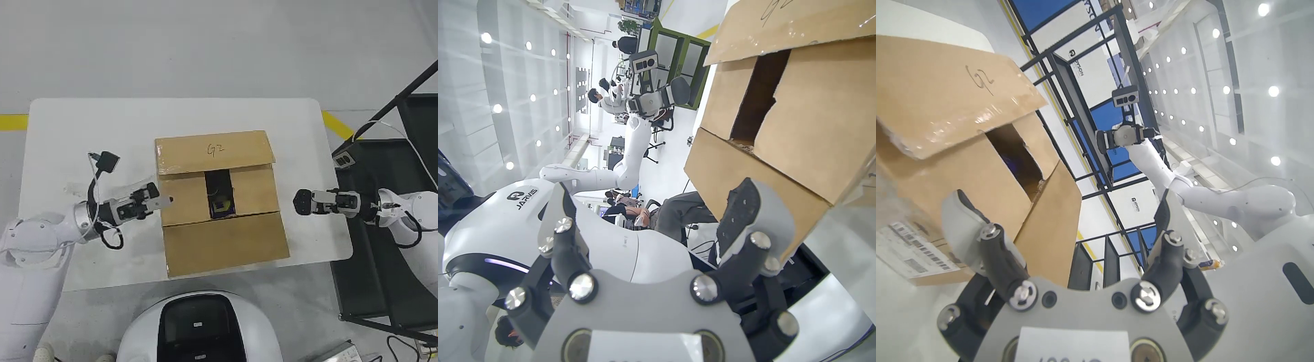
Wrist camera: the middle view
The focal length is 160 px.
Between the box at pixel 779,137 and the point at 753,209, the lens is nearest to the point at 753,209.
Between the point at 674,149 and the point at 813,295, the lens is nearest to the point at 813,295.
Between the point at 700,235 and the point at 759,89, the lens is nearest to the point at 759,89.
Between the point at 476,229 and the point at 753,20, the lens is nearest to the point at 753,20.
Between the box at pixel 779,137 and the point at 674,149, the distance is 109.4 inches.
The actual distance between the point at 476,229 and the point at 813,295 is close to 35.0 inches.
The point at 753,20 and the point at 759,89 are 3.8 inches apart.
